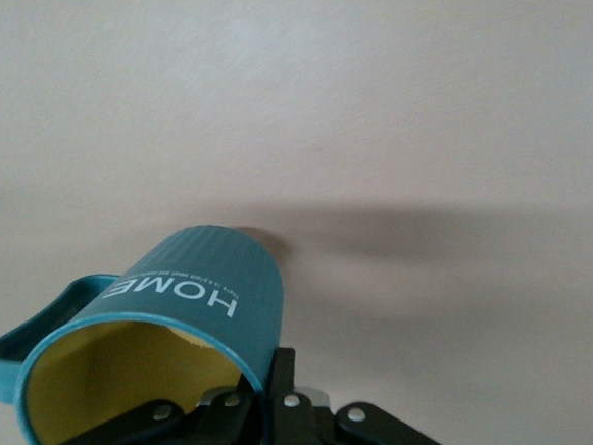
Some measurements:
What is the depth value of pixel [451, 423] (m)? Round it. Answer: approx. 0.25 m
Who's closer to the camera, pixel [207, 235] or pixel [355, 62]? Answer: pixel [207, 235]
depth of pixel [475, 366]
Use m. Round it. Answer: approx. 0.24 m
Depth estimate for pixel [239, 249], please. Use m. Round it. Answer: approx. 0.17 m
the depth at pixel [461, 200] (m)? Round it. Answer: approx. 0.22 m
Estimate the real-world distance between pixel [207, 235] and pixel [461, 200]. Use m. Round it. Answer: approx. 0.14 m
